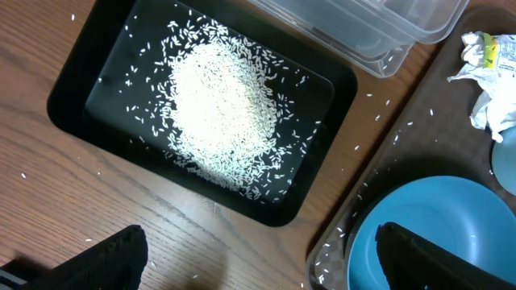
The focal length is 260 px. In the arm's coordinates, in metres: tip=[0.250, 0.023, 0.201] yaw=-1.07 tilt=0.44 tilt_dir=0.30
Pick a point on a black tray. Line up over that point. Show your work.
Black tray: pixel (101, 125)
Spot straight below the gripper: (241, 170)
Error right in the picture ≈ -0.157 m
Error up in the picture ≈ 0.051 m
Picture right, in the arm's axes = (cos(yaw), sin(yaw)) = (cos(-1.07), sin(-1.07)) = (0.480, -0.877)
Picture up, in the arm's axes = (-sin(yaw), cos(yaw)) = (0.877, 0.480)
Move = error right · picture right + error up · picture up = -0.157 · (0.480, -0.877) + 0.051 · (0.877, 0.480) = (-0.031, 0.162) m
Target = tip + move = (0.250, 0.023) + (-0.031, 0.162) = (0.219, 0.185) m
Distance to move = √((-0.031)² + 0.162²) = 0.165 m
Lined up before moving (within 0.02 m)? 0.165 ≥ 0.02, so no
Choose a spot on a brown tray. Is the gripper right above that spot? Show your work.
Brown tray: pixel (439, 147)
Spot straight below the gripper: (241, 170)
Error right in the picture ≈ 0.242 m
Error up in the picture ≈ 0.029 m
Picture right, in the arm's axes = (cos(yaw), sin(yaw)) = (cos(-1.07), sin(-1.07)) = (0.480, -0.877)
Picture up, in the arm's axes = (-sin(yaw), cos(yaw)) = (0.877, 0.480)
Move = error right · picture right + error up · picture up = 0.242 · (0.480, -0.877) + 0.029 · (0.877, 0.480) = (0.142, -0.198) m
Target = tip + move = (0.250, 0.023) + (0.142, -0.198) = (0.392, -0.175) m
Distance to move = √(0.142² + (-0.198)²) = 0.244 m
Lined up (within 0.02 m)? 0.244 ≥ 0.02, so no
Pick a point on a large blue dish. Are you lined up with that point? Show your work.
Large blue dish: pixel (443, 206)
Spot straight below the gripper: (241, 170)
Error right in the picture ≈ 0.245 m
Error up in the picture ≈ -0.042 m
Picture right, in the arm's axes = (cos(yaw), sin(yaw)) = (cos(-1.07), sin(-1.07)) = (0.480, -0.877)
Picture up, in the arm's axes = (-sin(yaw), cos(yaw)) = (0.877, 0.480)
Move = error right · picture right + error up · picture up = 0.245 · (0.480, -0.877) + (-0.042) · (0.877, 0.480) = (0.081, -0.235) m
Target = tip + move = (0.250, 0.023) + (0.081, -0.235) = (0.331, -0.212) m
Distance to move = √(0.081² + (-0.235)²) = 0.249 m
Lined up (within 0.02 m)? 0.249 ≥ 0.02, so no
